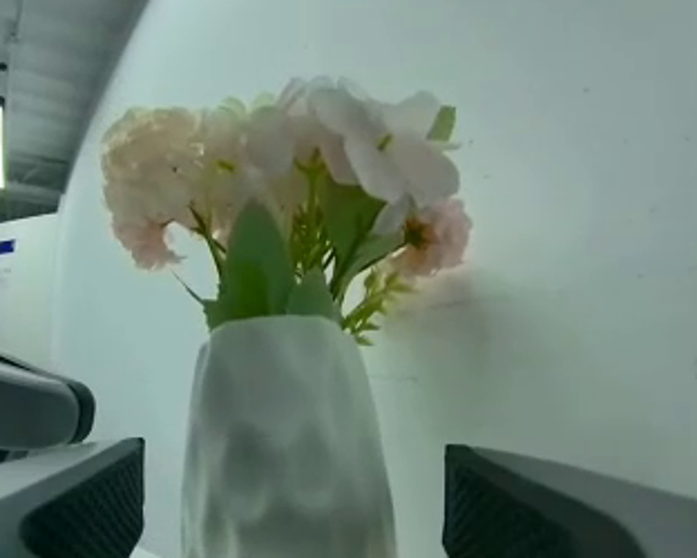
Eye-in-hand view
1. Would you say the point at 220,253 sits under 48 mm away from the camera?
nope
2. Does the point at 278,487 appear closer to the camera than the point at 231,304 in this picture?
yep
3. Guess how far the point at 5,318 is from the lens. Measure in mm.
1760 mm
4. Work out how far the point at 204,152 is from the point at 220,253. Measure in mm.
30 mm
